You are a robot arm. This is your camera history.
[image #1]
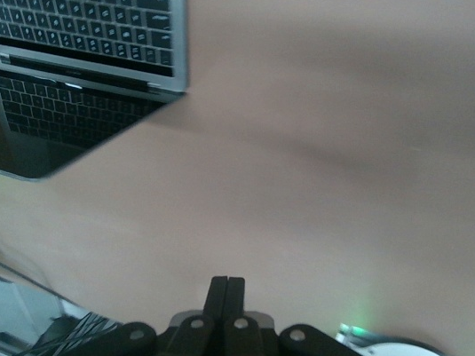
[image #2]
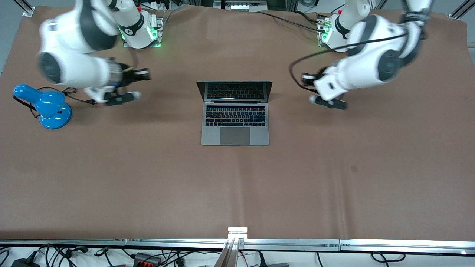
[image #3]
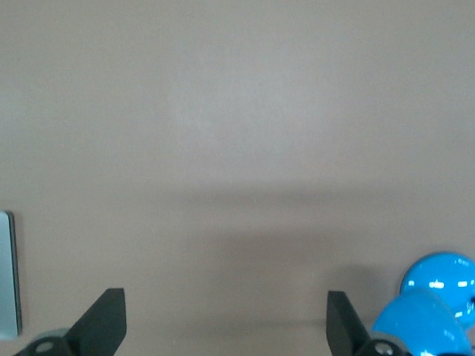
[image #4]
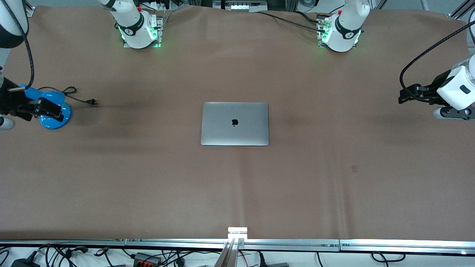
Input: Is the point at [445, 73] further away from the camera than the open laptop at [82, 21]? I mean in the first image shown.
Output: no
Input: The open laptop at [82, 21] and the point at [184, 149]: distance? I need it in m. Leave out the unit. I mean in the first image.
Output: 0.183
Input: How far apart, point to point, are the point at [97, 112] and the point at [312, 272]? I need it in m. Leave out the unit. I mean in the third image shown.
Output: 0.428
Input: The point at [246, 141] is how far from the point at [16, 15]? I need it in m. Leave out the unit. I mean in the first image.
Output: 0.310
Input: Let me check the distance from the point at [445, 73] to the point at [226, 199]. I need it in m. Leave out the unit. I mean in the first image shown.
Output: 0.289
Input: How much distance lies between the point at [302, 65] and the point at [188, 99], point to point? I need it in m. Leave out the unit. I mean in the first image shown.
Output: 0.141
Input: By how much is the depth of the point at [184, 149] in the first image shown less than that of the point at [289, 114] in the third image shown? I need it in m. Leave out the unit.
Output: 0.089
